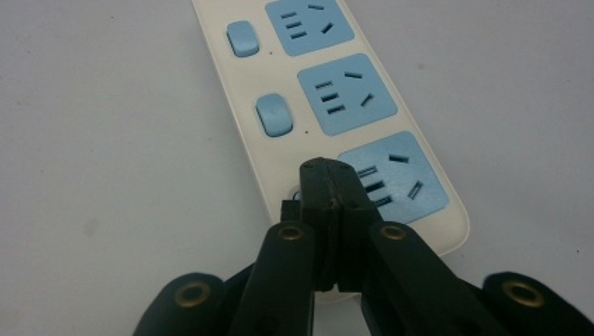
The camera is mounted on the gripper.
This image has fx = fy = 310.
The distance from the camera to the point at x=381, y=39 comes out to 7.1 inches.
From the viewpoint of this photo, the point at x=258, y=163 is 4.7 inches away.
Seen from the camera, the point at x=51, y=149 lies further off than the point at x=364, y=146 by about 1.0 inches.
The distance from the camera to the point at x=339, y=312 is 5.0 inches.
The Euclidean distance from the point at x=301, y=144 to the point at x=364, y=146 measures 1.0 inches.
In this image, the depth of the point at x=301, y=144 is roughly 4.8 inches.
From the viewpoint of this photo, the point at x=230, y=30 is 5.4 inches away.
